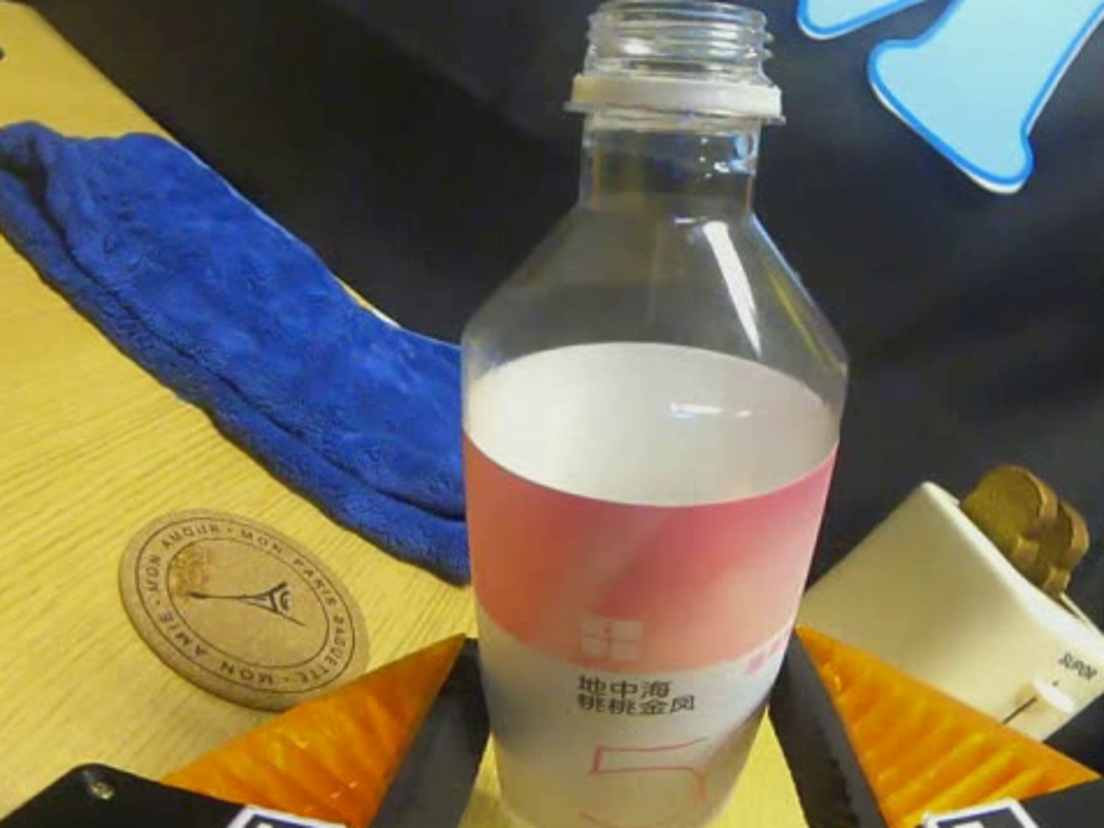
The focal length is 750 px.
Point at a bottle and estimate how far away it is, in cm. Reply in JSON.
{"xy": [655, 360], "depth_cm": 8.9}
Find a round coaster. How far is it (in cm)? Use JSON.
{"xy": [242, 611], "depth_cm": 20.2}
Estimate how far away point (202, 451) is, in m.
0.268
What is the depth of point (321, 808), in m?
0.074
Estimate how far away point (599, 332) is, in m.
0.090
